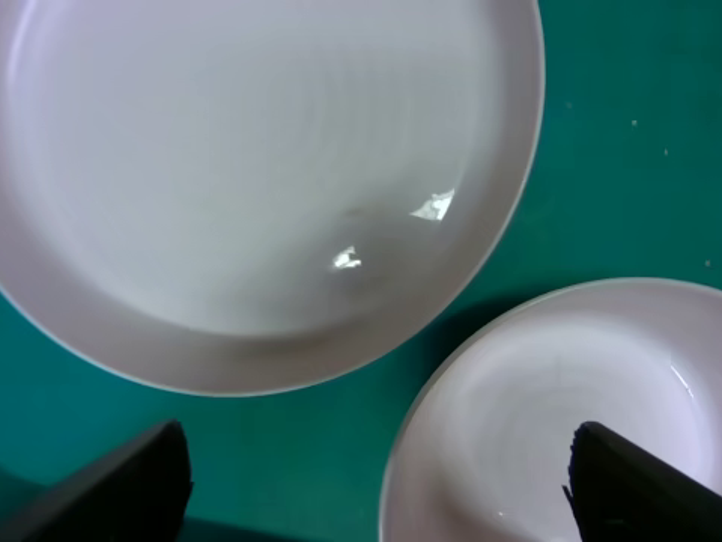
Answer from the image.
1. How much distance separates the camera from the teal tray at pixel (x=653, y=151), in cm?
15.8 centimeters.
2. How much distance separates the camera from the large plate at pixel (x=215, y=166), in cm?
17.1 centimeters.
3. How much distance separates the camera from the smaller plate at pixel (x=623, y=407), in cm?
16.0 centimeters.
4. How much distance separates the camera from the point at (x=438, y=59), in cm?
15.9 centimeters.
